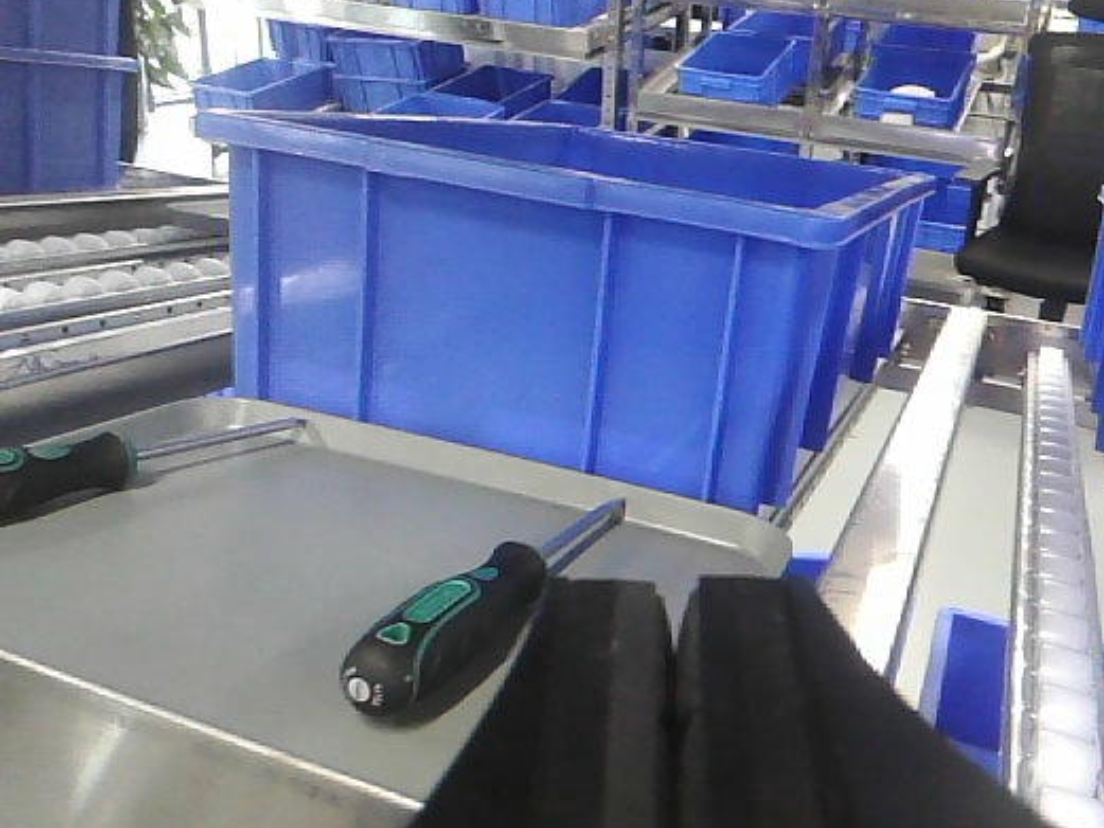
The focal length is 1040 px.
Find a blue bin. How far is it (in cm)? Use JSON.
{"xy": [662, 272], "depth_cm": 49.9}
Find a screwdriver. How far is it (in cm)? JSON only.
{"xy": [426, 642], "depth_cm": 33.8}
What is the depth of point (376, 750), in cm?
32.6
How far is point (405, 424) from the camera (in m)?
0.573
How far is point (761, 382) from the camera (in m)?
0.498
